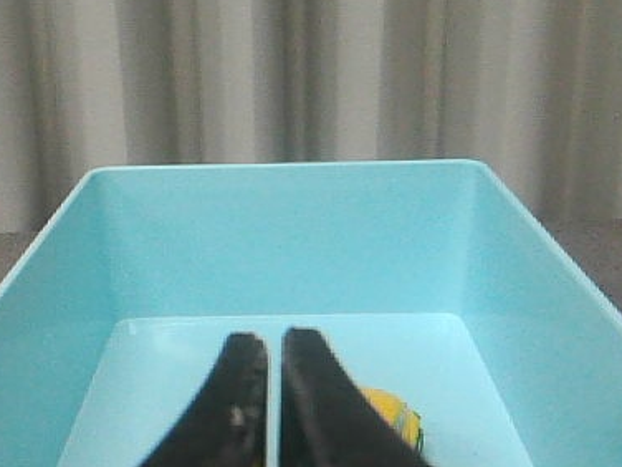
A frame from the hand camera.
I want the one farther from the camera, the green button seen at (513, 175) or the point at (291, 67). can't see any green button
is the point at (33, 270) nearer to camera compared to the blue box seen at (285, 249)
Write 1 for yes and 0 for no. 1
